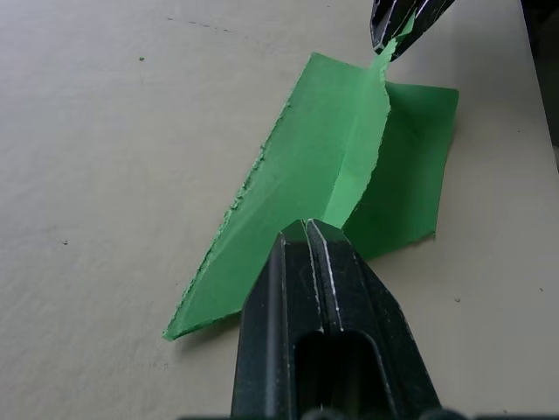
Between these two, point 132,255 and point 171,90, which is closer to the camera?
point 132,255

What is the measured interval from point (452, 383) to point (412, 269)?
36mm

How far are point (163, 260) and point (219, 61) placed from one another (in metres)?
0.101

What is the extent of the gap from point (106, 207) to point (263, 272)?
0.231 feet

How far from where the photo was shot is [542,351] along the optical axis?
11.2cm

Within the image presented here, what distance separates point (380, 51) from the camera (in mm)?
142

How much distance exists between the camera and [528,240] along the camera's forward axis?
13.5 cm

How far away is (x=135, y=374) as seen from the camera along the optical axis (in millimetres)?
91

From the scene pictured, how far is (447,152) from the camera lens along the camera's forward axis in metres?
0.153

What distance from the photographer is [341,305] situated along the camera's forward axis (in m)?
0.061

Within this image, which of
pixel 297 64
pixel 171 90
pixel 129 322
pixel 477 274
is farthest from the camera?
pixel 297 64

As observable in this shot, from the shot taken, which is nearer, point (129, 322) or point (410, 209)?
point (129, 322)

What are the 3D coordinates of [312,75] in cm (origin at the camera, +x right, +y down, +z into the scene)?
(1.6, -6.3, 16.4)

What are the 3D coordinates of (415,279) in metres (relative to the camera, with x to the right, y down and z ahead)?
(0.047, 0.025, 0.118)

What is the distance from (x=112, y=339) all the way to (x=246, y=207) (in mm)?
58

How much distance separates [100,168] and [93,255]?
0.110 feet

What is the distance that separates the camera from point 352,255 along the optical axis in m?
0.072

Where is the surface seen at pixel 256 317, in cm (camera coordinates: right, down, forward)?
(-0.4, 2.0, 6.2)

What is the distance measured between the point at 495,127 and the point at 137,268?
0.564 feet

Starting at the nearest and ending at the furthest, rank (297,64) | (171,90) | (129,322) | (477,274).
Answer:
1. (129,322)
2. (477,274)
3. (171,90)
4. (297,64)

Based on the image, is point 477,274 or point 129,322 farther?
point 477,274

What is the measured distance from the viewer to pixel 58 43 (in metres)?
0.151

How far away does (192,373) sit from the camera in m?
0.093
